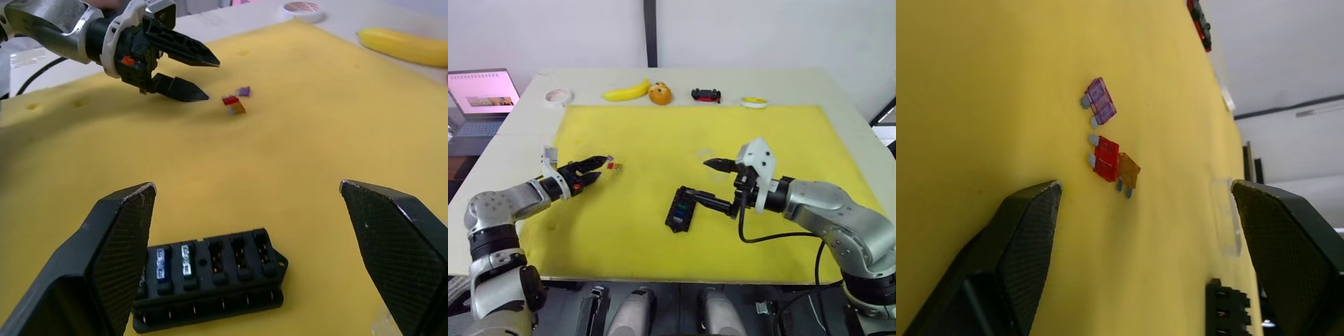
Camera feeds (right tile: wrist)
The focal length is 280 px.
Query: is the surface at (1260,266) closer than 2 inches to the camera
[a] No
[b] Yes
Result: [a] No
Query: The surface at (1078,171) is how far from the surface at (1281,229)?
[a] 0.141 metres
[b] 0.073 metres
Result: [b] 0.073 metres
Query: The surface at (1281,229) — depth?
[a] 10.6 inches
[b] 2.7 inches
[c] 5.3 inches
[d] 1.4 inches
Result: [b] 2.7 inches
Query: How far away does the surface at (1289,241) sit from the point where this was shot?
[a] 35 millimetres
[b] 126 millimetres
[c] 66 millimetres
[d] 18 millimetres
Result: [c] 66 millimetres
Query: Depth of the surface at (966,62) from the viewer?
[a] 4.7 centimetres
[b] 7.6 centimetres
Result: [b] 7.6 centimetres
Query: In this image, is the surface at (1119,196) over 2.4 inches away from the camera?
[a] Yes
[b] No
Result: [a] Yes
